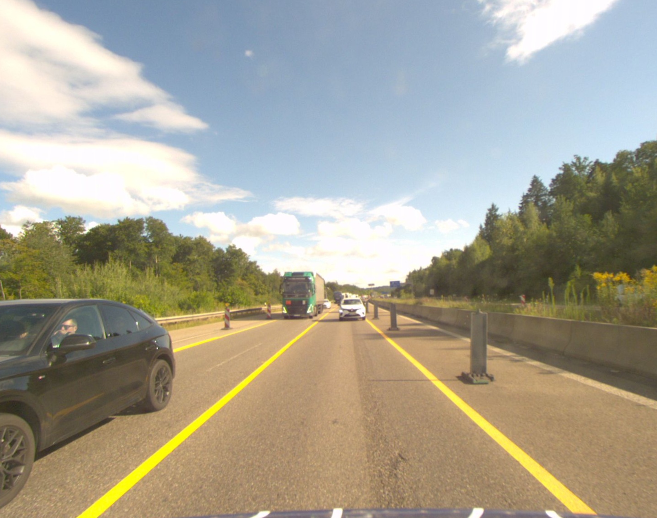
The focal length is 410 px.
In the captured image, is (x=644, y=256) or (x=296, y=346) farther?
(x=644, y=256)

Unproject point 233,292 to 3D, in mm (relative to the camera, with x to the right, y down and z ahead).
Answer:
(-15257, 5580, 66793)

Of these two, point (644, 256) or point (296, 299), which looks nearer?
point (296, 299)

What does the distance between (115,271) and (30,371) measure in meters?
51.9

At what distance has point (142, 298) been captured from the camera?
42136 mm

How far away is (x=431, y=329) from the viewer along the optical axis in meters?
18.9

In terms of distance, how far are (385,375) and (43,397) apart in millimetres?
6323

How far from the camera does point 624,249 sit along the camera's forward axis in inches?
1634

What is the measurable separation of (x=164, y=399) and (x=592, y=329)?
341 inches

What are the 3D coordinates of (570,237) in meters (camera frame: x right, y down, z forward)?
(31.50, -2.61, 53.84)

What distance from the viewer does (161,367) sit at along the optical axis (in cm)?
619

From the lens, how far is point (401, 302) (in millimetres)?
43790

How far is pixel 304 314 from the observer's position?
3232 cm

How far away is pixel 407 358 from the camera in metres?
10.8

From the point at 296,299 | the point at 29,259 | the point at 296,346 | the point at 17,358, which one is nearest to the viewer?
the point at 17,358

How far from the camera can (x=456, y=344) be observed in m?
13.3

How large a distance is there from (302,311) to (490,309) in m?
17.8

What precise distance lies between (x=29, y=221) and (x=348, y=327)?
66.1m

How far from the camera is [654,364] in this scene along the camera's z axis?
22.6 ft

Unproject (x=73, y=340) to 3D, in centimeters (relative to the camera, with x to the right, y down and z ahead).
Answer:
(-293, 95, 476)

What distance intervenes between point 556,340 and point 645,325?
2.64m

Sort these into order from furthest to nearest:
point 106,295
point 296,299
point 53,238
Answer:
point 53,238 > point 106,295 > point 296,299

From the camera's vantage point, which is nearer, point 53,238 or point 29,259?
point 29,259
